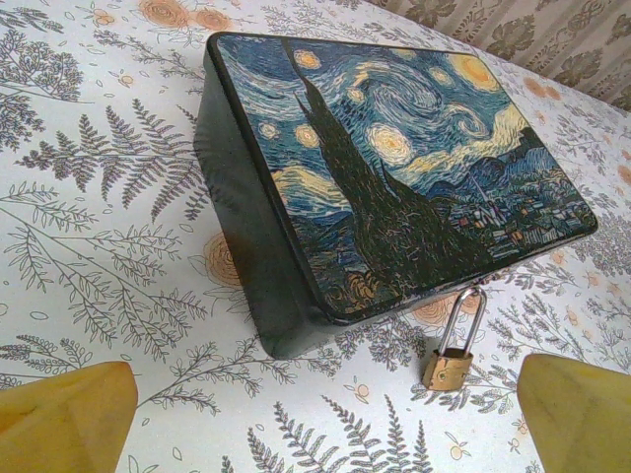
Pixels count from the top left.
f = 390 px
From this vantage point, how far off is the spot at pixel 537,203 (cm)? about 25.8 cm
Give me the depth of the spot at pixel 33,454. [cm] about 6.4 cm
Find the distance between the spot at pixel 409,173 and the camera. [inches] about 8.7 in
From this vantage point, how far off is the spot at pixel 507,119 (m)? about 0.296 m
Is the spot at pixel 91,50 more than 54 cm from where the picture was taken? no
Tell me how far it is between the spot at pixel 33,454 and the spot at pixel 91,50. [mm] about 305 mm
